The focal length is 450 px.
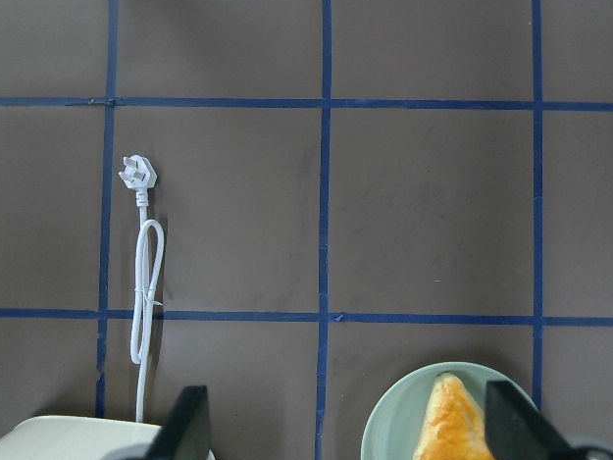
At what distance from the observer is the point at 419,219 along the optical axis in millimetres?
499

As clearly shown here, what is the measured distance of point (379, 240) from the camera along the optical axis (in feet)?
1.64

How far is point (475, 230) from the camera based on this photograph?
1.630 feet

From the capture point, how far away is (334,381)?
1.639 ft

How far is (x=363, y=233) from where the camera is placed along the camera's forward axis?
50.0 cm

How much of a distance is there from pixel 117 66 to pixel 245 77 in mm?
145

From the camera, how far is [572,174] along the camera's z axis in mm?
495

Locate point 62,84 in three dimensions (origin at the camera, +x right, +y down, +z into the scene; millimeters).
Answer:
(-274, -163, 510)

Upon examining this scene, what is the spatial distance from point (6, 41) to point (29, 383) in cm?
38.5

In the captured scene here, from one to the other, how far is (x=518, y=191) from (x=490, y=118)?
0.09 meters

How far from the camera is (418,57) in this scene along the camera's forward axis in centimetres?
50.0

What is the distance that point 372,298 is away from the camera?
49.9 cm

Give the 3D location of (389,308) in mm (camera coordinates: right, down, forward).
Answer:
(92, 86, 499)

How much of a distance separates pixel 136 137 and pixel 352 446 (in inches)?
16.41

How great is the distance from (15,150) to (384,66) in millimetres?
425

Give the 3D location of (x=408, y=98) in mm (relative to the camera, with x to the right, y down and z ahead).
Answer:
(113, -146, 500)

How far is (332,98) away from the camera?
502mm

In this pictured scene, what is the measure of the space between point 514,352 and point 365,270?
0.19 metres
